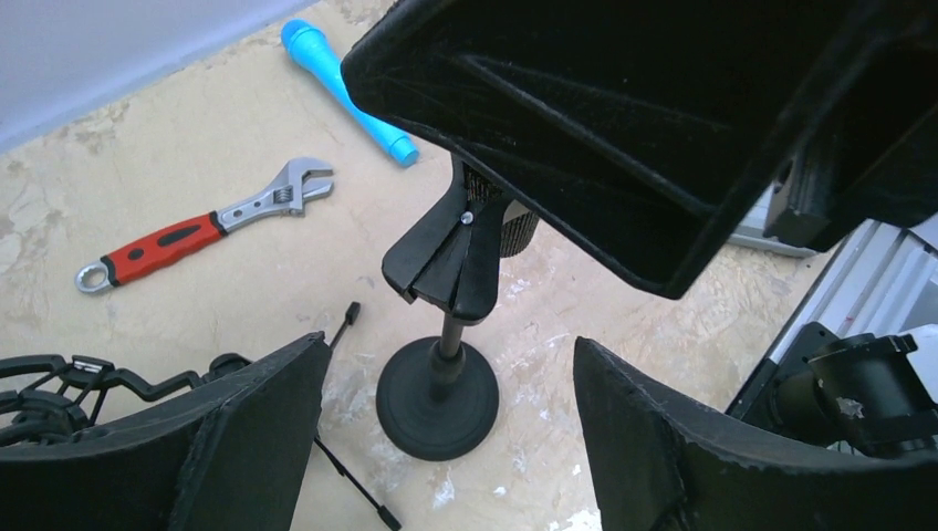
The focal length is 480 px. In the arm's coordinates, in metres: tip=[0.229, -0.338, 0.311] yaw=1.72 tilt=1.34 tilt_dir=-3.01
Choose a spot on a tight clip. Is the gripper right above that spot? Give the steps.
Tight clip: pixel (448, 260)
Spot straight below the gripper: (437, 460)
Offset right in the picture ≈ -0.002 m
Offset up in the picture ≈ 0.028 m
Picture right, in the arm's axes = (cos(yaw), sin(yaw)) = (cos(1.72), sin(1.72)) = (-0.149, 0.989)
Picture up, in the arm's axes = (-sin(yaw), cos(yaw)) = (-0.989, -0.149)
Move = offset right × picture right + offset up × picture up = -0.002 × (-0.149, 0.989) + 0.028 × (-0.989, -0.149) = (-0.027, -0.006) m
New position = tip + move = (0.229, -0.338) + (-0.027, -0.006) = (0.202, -0.344) m
Length of the move = √((-0.027)² + (-0.006)²) = 0.028 m
Lined up (within 0.02 m)? 0.028 ≥ 0.02, so no
